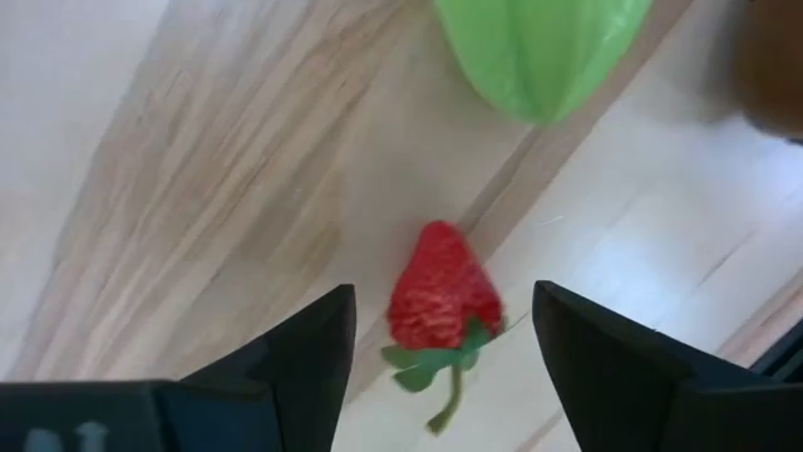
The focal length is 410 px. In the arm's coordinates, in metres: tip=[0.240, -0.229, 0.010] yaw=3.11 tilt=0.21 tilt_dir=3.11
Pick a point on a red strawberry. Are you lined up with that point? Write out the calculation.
Red strawberry: pixel (442, 298)
Going straight down, the gripper lands at: (443, 301)
Error right in the picture ≈ -0.004 m
Error up in the picture ≈ 0.008 m
Picture right, in the arm's axes = (cos(yaw), sin(yaw)) = (cos(3.11), sin(3.11)) = (-1.000, 0.032)
Picture up, in the arm's axes = (-sin(yaw), cos(yaw)) = (-0.032, -1.000)
Move = error right × picture right + error up × picture up = -0.004 × (-1.000, 0.032) + 0.008 × (-0.032, -1.000) = (0.004, -0.008) m
New position = tip + move = (0.240, -0.229) + (0.004, -0.008) = (0.244, -0.237) m
Distance to move = √(0.004² + (-0.008)²) = 0.009 m
Lined up (within 0.02 m)? 0.009 < 0.02, so yes
